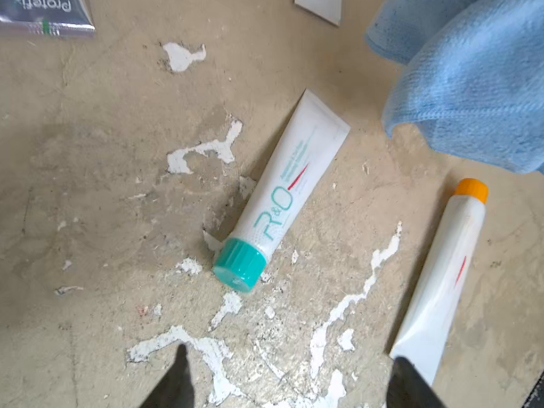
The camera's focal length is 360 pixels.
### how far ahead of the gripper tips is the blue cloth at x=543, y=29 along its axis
10.6 cm

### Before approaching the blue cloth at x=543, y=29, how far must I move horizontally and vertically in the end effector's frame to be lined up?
right by 10.9 cm and up by 7.2 cm

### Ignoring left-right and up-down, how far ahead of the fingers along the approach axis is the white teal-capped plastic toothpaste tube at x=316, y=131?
20.4 cm

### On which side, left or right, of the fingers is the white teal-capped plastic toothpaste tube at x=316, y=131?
right

